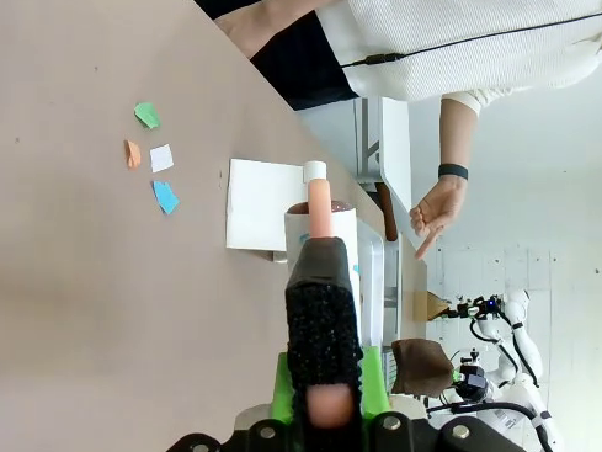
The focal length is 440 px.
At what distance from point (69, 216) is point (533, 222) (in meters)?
4.392

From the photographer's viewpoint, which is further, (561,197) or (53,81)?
(561,197)

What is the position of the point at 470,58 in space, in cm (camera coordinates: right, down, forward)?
(28.9, -29.5, 69.8)

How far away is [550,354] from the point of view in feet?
11.633

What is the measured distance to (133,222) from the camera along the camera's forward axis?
0.346 metres

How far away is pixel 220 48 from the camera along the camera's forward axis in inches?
18.82

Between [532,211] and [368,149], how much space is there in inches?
121.22

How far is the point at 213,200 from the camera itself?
46.0 cm

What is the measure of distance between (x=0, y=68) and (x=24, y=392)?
0.204 metres

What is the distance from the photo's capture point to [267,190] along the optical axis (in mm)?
502

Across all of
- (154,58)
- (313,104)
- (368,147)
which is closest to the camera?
(154,58)

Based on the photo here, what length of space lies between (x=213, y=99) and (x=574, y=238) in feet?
13.866

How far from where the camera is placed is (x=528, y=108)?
3.182 m

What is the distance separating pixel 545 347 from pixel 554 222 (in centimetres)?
121.5

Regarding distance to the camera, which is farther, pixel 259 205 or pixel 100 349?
pixel 259 205

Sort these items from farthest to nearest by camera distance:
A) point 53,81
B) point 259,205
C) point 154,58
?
point 259,205
point 154,58
point 53,81

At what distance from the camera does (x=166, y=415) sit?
1.184ft

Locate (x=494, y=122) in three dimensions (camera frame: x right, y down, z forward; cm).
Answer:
(162.7, -90.5, 347.8)

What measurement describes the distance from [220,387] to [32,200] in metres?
0.286

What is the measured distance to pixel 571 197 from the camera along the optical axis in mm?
3807

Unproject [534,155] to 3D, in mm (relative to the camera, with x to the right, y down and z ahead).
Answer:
(2171, -693, 3739)

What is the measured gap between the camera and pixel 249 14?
67.7 cm

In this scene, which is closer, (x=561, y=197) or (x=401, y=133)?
(x=401, y=133)
